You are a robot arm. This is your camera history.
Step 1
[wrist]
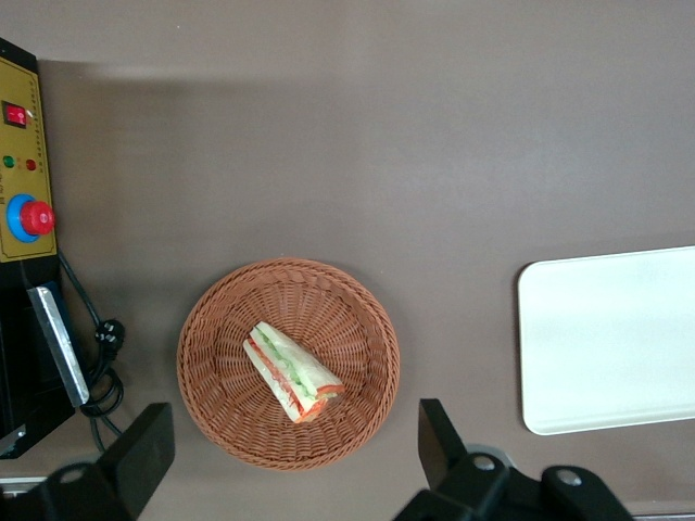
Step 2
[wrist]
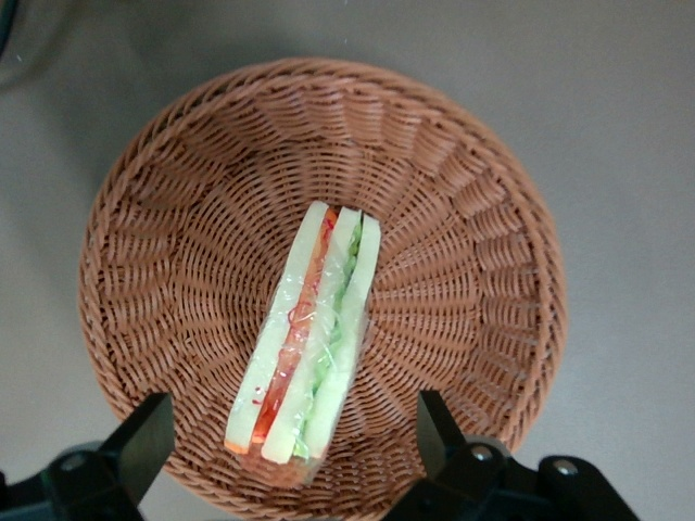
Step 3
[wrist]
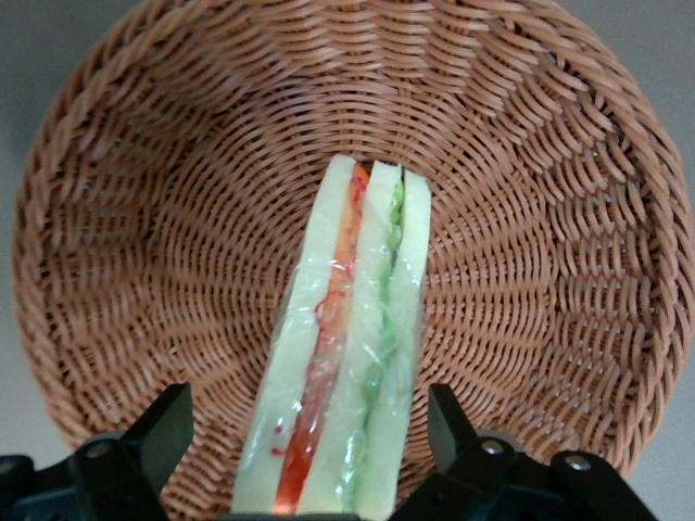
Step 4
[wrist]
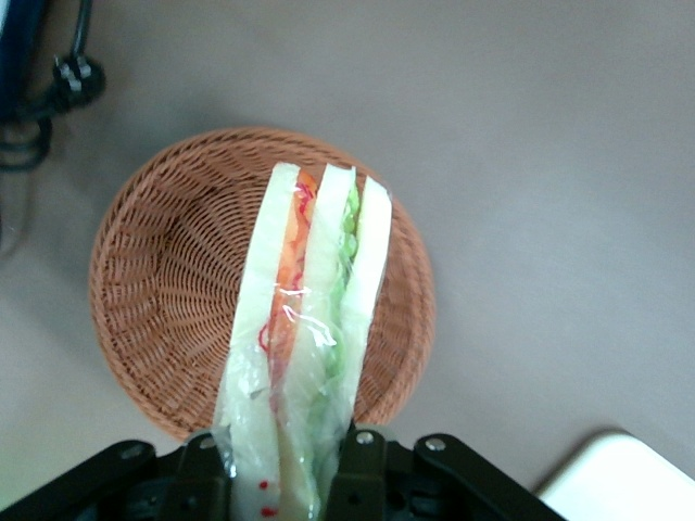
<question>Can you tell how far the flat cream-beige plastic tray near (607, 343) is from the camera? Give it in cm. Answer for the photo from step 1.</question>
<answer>62.0 centimeters.</answer>
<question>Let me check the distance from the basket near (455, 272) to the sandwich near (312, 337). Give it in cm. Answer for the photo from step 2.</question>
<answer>11.6 centimeters.</answer>
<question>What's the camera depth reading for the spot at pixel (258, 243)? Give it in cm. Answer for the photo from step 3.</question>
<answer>22.9 centimeters.</answer>
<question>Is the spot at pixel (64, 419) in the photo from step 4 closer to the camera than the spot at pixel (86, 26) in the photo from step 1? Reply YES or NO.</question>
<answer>YES.</answer>
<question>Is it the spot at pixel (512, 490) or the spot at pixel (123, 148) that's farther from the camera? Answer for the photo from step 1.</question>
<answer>The spot at pixel (123, 148).</answer>
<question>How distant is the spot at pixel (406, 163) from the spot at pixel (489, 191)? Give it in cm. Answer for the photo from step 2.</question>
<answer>5.8 centimeters.</answer>
